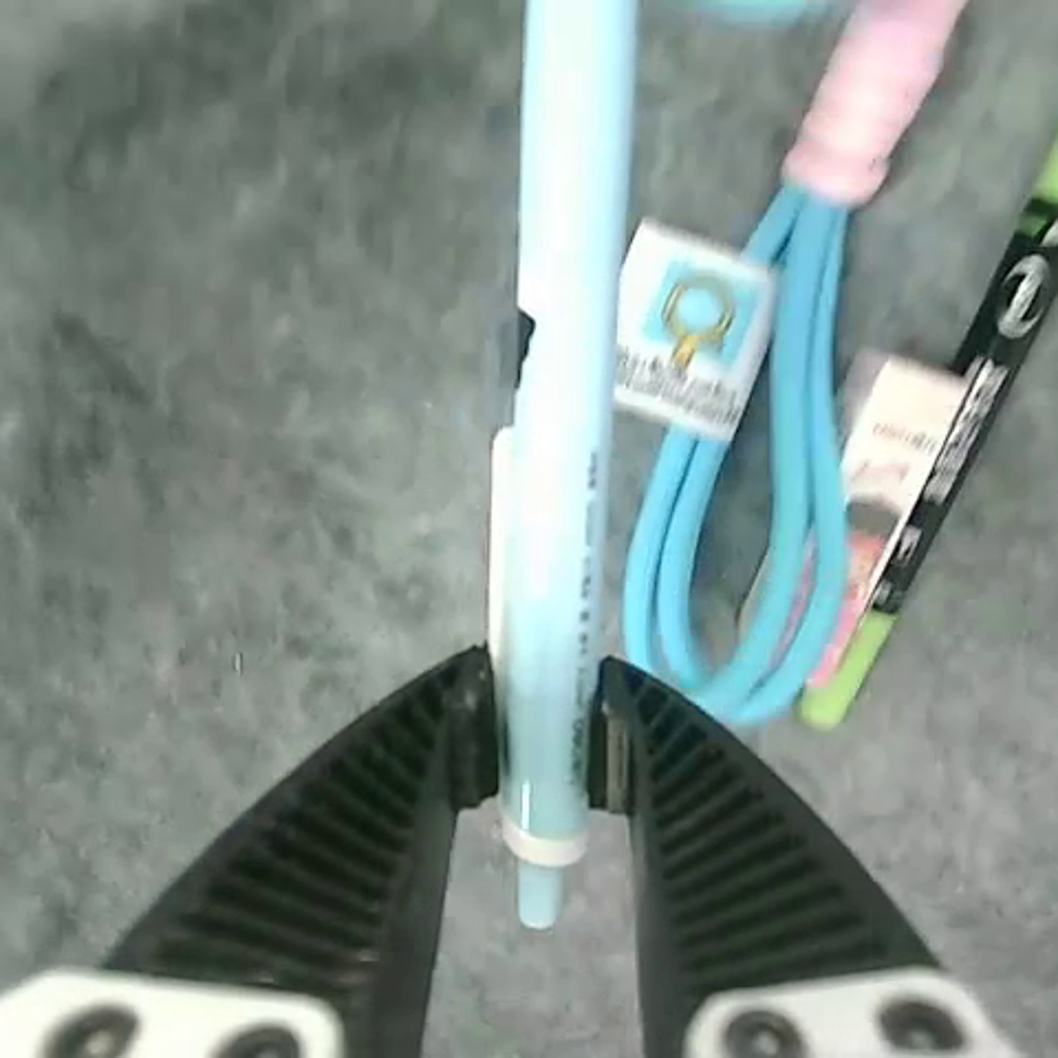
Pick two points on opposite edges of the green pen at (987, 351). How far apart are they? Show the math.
True size ≈ 1.0 cm
Endpoints: (965, 340), (1020, 368)
Apparent size = √((1020 − 965)² + (368 − 340)²) = 62 px
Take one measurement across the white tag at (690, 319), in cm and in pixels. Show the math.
True size ≈ 3.1 cm
Endpoints: (657, 420), (716, 244)
Apparent size = √((716 − 657)² + (420 − 244)²) = 186 px
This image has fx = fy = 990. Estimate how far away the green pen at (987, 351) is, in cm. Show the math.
Depth = focal length × true size ÷ apparent size = 990 × 1.0 ÷ 62 = 16.0 cm
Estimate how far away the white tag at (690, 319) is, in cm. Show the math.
Depth = focal length × true size ÷ apparent size = 990 × 3.1 ÷ 186 = 16.5 cm
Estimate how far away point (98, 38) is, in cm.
15.6
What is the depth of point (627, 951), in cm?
21.4
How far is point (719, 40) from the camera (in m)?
0.16
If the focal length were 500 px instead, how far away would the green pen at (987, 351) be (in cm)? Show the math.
Depth = focal length × true size ÷ apparent size = 500 × 1.0 ÷ 62 = 8.1 cm
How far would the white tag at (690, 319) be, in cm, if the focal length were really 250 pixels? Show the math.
Depth = focal length × true size ÷ apparent size = 250 × 3.1 ÷ 186 = 4.2 cm
